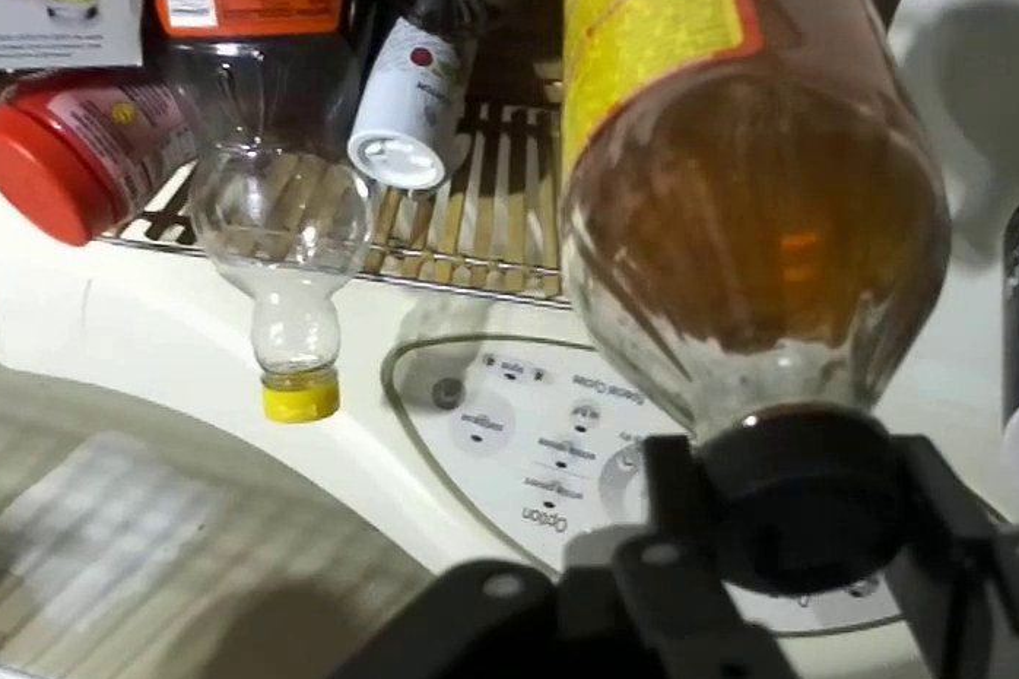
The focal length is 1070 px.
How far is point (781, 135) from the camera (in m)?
0.178
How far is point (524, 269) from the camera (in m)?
0.469
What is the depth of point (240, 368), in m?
0.615
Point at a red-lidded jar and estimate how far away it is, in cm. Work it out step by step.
Pixel: (82, 142)
Edge pixels: (10, 203), (161, 83)
Apparent span = √((161 − 10)² + (203 − 83)²) = 193 px
Physical span ≈ 8.3 cm
Depth = focal length × physical span / apparent span = 1070 × 8.3 / 193 = 46.0 cm
